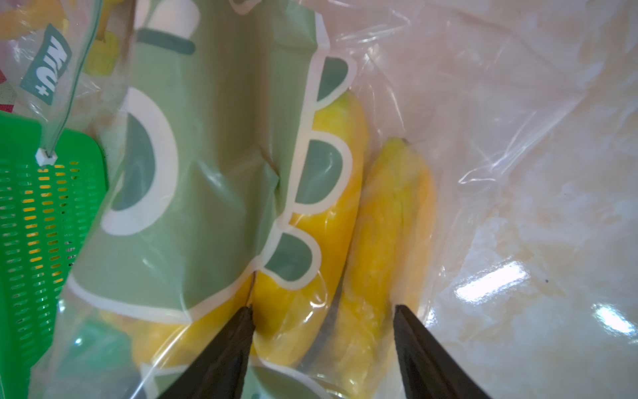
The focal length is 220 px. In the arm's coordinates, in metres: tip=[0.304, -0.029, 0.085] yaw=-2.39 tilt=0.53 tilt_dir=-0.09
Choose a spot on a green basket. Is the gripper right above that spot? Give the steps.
Green basket: at (67, 208)
Where the gripper would land: (357, 260)
Error right in the image ≈ -0.293 m
Error up in the image ≈ 0.026 m
Image right, in the arm's axes = (cos(yaw), sin(yaw)) = (cos(-2.39), sin(-2.39)) = (-0.731, -0.683)
Image up, in the arm's axes = (-sin(yaw), cos(yaw)) = (0.683, -0.731)
Move = error right · image right + error up · image up = -0.293 · (-0.731, -0.683) + 0.026 · (0.683, -0.731) = (0.232, 0.181) m
New position = tip + move = (0.304, -0.029) + (0.232, 0.181) = (0.536, 0.152) m
Distance to move = √(0.232² + 0.181²) = 0.294 m
Lined up (within 0.02 m)? 0.294 ≥ 0.02, so no
